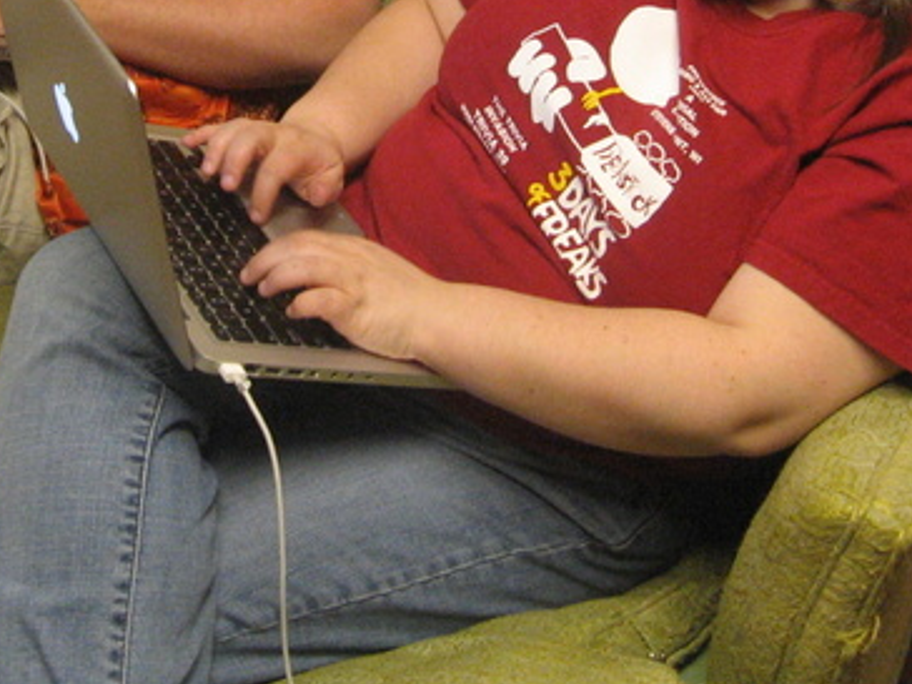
(1) Looking at this photo, what's the depth of the white charging cable at (x=284, y=562)?
Solution: 7.2ft.
